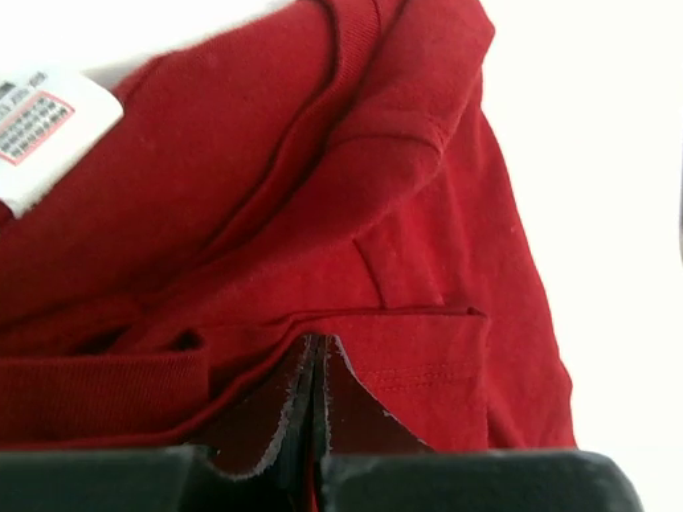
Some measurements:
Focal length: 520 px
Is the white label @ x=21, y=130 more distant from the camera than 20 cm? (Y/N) N.
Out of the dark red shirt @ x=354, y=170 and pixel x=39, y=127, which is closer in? Pixel x=39, y=127.
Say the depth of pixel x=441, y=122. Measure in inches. Around 5.7 in.
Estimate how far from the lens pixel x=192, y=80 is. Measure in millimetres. Around 115 mm.
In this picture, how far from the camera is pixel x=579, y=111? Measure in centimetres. Around 28.8 cm.
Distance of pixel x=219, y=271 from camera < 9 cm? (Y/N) N.
